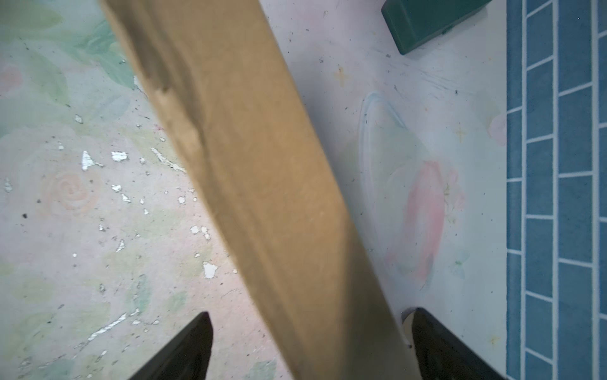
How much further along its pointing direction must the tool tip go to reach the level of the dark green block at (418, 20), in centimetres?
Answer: ~29.3 centimetres.
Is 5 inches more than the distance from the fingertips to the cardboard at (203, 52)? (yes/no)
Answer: Yes.
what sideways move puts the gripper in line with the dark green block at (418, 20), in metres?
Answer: Right 0.151 metres.
